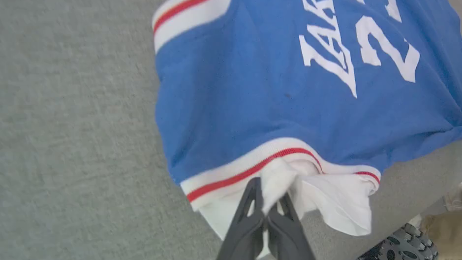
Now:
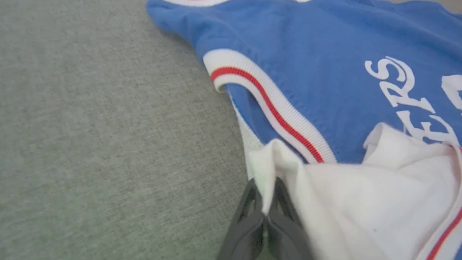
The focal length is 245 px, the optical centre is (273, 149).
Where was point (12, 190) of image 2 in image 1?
out of view
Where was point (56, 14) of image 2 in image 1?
out of view
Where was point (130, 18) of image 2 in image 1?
out of view
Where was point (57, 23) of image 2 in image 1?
out of view
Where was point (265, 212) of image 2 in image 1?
on the gripper
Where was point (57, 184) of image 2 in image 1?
out of view
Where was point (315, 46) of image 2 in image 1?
out of view
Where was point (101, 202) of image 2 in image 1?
out of view
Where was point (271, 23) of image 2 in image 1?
out of view
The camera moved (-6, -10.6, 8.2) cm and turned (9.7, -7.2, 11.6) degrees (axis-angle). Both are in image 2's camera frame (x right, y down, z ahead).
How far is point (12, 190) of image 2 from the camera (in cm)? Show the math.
Match in image 1: out of view, so can't triangulate
Estimated depth ≈ 9.0 cm
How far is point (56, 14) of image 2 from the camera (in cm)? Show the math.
Match in image 1: out of view, so can't triangulate
Estimated depth ≈ 14.9 cm
